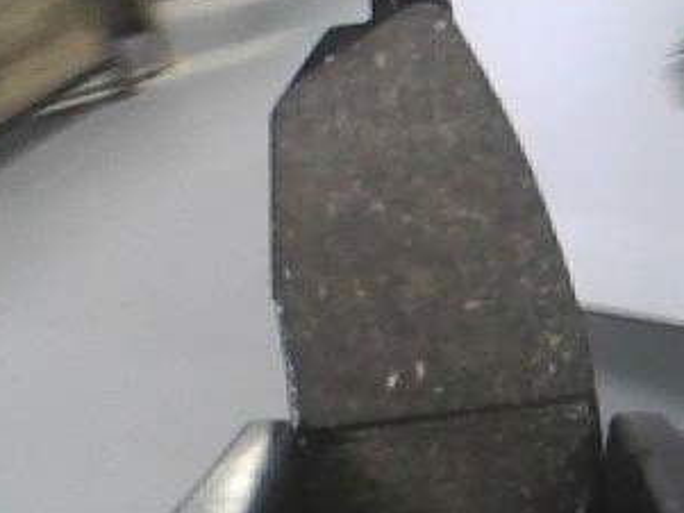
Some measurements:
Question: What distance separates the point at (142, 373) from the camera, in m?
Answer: 1.938 metres

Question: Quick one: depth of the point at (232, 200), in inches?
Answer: 92.6 inches

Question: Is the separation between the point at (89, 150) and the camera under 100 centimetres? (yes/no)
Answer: no

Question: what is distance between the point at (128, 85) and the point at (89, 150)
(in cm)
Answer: 29.4 centimetres

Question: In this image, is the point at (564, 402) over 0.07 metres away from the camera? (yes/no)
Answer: yes

